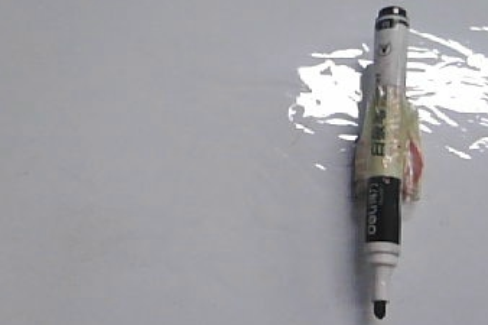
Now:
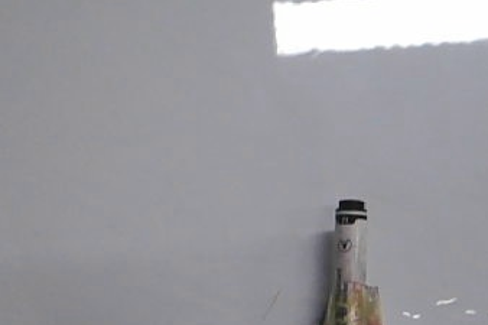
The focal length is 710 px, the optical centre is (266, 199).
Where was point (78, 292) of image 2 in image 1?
[98, 108]
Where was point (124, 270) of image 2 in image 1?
[148, 90]
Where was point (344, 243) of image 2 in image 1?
[384, 47]
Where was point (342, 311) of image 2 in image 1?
[381, 114]
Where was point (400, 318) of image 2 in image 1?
[442, 148]
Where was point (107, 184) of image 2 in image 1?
[135, 8]
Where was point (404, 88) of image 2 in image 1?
out of view
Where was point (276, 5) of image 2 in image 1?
out of view
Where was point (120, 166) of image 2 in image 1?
out of view
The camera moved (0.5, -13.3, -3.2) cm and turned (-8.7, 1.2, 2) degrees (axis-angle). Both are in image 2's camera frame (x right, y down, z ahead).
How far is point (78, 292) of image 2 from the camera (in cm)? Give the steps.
Same point in image 1: (98, 108)
Lens distortion: small
With the camera's turn undone = (98, 108) rotated by (8.7, -1.2, -2) degrees = (72, 1)
Shift in y = 1 - 292 = -291 px
Pixels from centre = 1 - 199 = -198 px
Depth = (focal length * move down - pixels from centre * move ahead) / shift = (710 * (-13.3) - (-198) * (-3.2)) / (-291) = (-9443 - 633.6) / (-291) = -10076.6 / (-291) = 34.6 cm
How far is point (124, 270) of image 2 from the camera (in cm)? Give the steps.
Same point in image 1: (148, 90)
Lens distortion: small
With the camera's turn undone = (148, 90) rotated by (8.7, -1.2, -2) degrees = (122, -20)
Shift in y = -20 - 270 = -290 px
Pixels from centre = -20 - 199 = -219 px
Depth = (focal length * move down - pixels from centre * move ahead) / shift = (710 * (-13.3) - (-219) * (-3.2)) / (-290) = (-9443 - 700.8) / (-290) = -10143.8 / (-290) = 35.0 cm
